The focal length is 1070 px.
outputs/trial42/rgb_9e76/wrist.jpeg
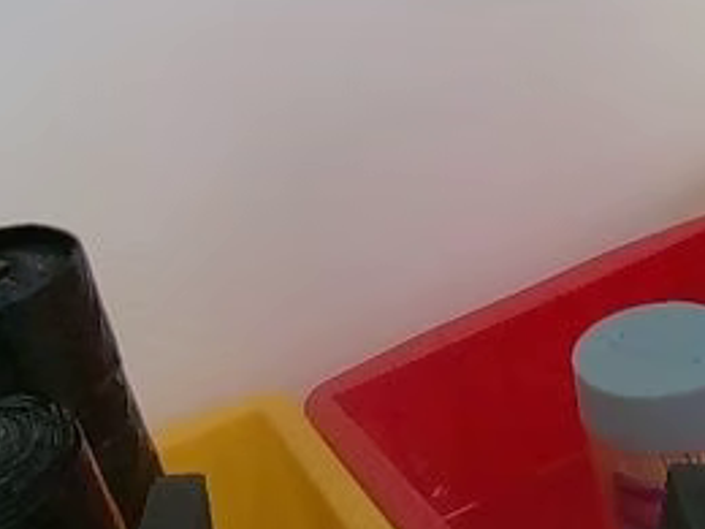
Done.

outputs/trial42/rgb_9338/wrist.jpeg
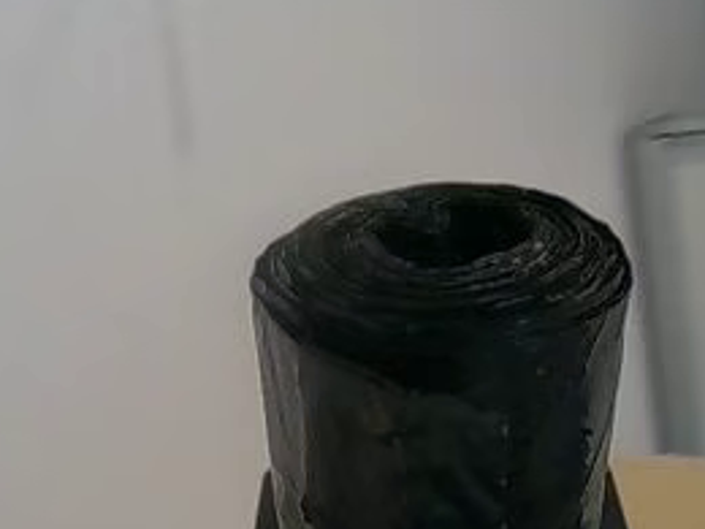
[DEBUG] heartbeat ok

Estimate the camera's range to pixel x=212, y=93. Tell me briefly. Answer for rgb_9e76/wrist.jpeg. Depth: 35.5 cm.
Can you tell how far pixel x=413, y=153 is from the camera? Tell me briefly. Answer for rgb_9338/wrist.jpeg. 61.8 cm, roughly.
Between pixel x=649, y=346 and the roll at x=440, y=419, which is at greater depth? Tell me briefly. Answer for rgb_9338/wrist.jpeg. Pixel x=649, y=346 is the farther one.
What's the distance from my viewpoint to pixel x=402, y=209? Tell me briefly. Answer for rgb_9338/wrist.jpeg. Its depth is about 14.4 cm.
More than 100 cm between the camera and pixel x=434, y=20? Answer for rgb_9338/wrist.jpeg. No
